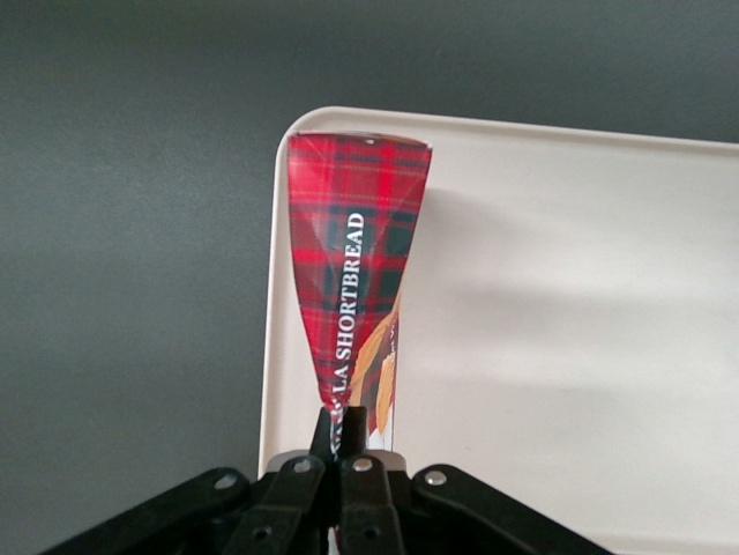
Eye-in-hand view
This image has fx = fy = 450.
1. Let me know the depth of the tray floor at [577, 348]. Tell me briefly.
Estimated at 28.4 centimeters.
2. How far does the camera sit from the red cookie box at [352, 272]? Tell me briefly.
I'd estimate 12.4 centimeters.
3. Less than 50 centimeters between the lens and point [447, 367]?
yes
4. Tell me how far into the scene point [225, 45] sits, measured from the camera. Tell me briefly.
The depth is 26.3 centimeters.
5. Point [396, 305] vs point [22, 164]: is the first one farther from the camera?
no
